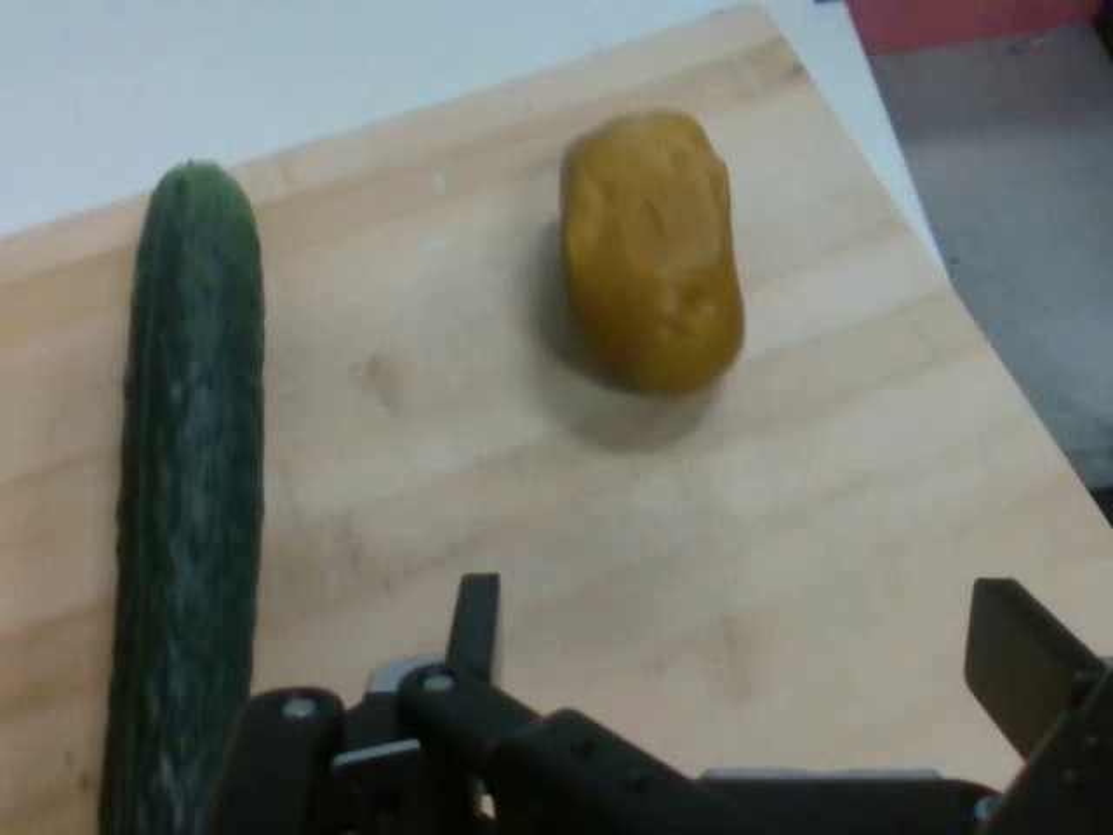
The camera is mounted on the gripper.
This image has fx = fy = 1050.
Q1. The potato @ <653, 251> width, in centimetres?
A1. 5.1

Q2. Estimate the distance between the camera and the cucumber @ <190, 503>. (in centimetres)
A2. 28.4

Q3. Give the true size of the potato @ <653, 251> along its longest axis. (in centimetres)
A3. 9.2

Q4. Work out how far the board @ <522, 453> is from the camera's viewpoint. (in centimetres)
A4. 33.1

